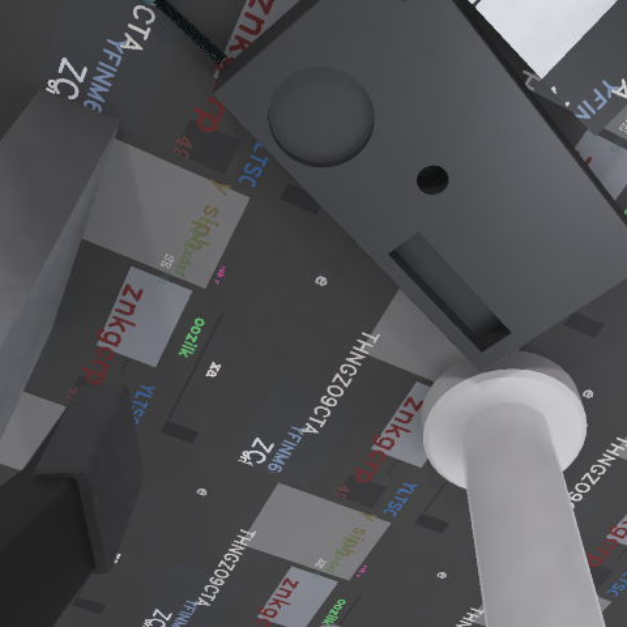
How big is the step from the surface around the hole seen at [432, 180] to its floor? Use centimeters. 1.6
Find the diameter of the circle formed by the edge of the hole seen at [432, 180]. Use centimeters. 1.4
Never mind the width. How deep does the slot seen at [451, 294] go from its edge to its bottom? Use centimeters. 1.3
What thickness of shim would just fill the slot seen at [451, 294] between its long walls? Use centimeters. 1.8
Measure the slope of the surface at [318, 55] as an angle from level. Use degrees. 0
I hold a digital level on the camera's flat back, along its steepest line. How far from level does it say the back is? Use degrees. 33
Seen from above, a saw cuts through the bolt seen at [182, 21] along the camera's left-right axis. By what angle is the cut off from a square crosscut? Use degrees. 48
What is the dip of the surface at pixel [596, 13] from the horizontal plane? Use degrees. 13
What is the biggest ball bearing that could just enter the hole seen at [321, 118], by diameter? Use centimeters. 4.6
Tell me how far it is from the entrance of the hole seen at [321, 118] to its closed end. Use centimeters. 0.5
